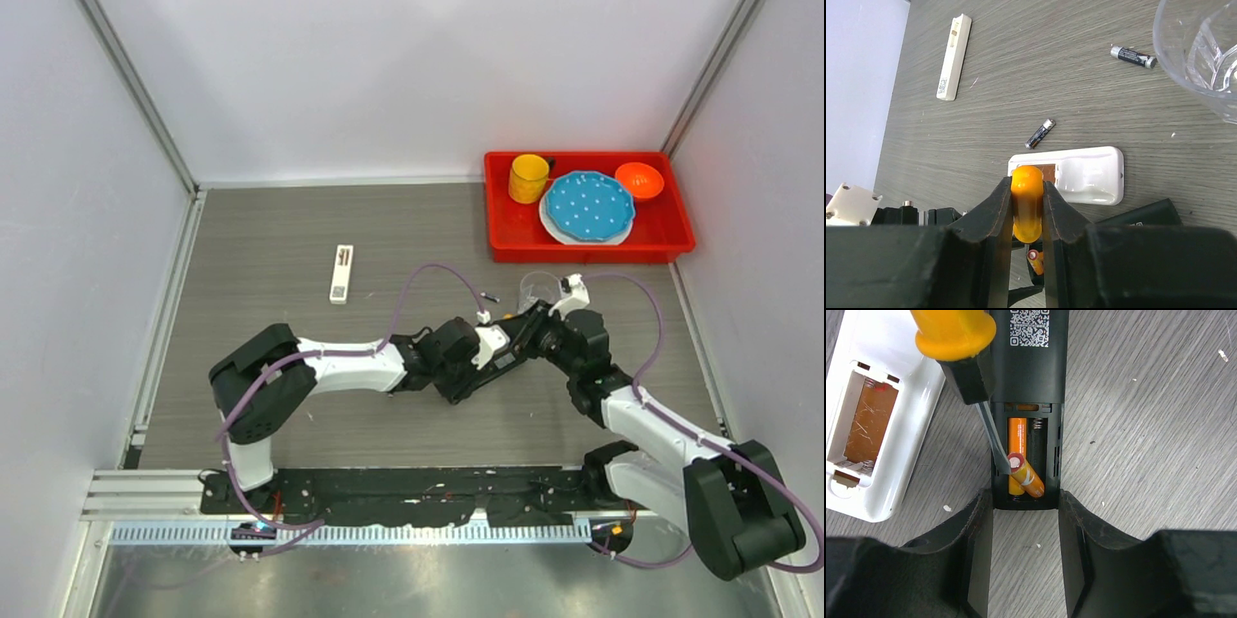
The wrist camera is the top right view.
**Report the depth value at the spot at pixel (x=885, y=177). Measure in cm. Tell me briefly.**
Looking through the camera, the spot at pixel (x=885, y=177) is about 62.7cm away.

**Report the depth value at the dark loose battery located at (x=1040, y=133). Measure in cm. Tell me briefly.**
Looking through the camera, the dark loose battery located at (x=1040, y=133) is about 27.5cm away.

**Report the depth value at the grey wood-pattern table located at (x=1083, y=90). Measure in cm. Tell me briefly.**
Looking through the camera, the grey wood-pattern table located at (x=1083, y=90) is about 25.4cm away.

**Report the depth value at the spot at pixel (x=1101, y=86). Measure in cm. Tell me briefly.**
Looking through the camera, the spot at pixel (x=1101, y=86) is about 23.9cm away.

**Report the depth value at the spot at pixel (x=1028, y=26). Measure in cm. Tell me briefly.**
Looking through the camera, the spot at pixel (x=1028, y=26) is about 33.1cm away.

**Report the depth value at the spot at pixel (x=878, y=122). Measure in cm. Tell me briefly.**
Looking through the camera, the spot at pixel (x=878, y=122) is about 72.6cm away.

